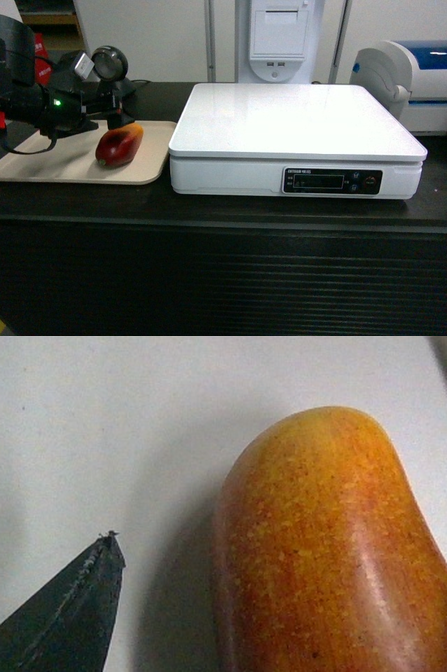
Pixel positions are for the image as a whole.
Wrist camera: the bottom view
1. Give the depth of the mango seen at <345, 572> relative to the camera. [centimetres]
10.2 centimetres
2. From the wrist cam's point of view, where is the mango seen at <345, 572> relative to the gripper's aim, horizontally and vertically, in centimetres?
Right 0.3 centimetres, down 0.3 centimetres
